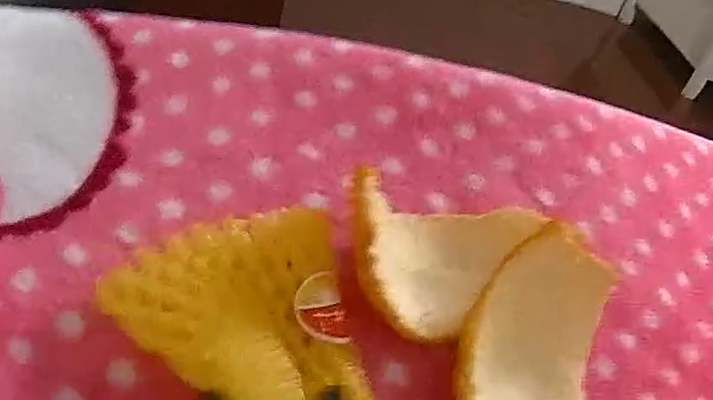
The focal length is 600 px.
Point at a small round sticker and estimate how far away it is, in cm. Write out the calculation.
Pixel: (318, 303)
Edges: (310, 277), (328, 342)
Size in pixels = √((328 - 310)² + (342 - 277)²) = 67 px
Actual size ≈ 1.7 cm
Depth = focal length · actual size / size in pixels = 600 · 1.7 / 67 = 15.2 cm
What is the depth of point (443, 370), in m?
0.151
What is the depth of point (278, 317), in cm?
13.6
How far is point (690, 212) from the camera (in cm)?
20.1
